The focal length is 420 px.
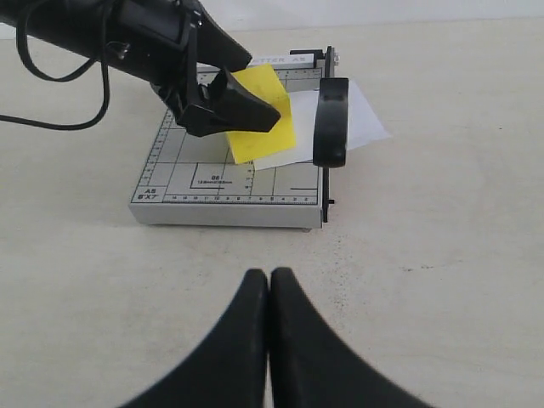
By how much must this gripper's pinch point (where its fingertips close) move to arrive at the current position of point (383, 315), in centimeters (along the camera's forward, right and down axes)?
(20.9, 8.9, 7.0)

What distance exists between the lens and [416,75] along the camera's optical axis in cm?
52.1

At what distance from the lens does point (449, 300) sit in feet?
1.086

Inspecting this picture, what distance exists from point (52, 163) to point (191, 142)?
18.3 centimetres

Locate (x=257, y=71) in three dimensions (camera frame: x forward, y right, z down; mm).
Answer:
(393, -13, -107)

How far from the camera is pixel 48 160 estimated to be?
1.624 ft

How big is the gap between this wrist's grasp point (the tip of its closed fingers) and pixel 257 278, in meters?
0.015

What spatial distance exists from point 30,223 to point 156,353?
21.0cm

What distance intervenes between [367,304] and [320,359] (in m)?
0.279

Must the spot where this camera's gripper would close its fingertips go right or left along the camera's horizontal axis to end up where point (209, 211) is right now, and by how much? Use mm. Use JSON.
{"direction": "left", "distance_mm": 55}

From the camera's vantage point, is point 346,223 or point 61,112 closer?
point 346,223

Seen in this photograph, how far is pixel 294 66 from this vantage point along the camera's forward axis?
0.491 meters

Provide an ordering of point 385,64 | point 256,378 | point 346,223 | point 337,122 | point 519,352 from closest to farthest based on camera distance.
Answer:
point 256,378 → point 337,122 → point 519,352 → point 346,223 → point 385,64

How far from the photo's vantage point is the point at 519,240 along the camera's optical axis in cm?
35.8

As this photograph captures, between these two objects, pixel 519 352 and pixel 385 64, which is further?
pixel 385 64

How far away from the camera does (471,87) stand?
494mm

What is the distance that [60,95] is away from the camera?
22.83 inches

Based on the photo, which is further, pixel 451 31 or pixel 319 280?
pixel 451 31

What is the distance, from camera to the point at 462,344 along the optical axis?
30.9 cm

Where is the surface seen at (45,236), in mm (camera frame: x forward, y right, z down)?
(419, -224, 51)

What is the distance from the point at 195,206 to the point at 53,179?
0.659 ft

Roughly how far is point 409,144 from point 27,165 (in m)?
0.433

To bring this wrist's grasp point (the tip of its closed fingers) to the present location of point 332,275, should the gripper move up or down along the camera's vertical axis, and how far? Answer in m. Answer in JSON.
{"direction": "down", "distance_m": 0.045}

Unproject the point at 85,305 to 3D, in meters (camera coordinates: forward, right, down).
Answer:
(0.364, -0.160, 0.103)

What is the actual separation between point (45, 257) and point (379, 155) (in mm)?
346

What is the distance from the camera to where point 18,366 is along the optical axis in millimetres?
335

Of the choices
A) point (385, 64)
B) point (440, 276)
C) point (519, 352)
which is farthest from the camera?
point (385, 64)
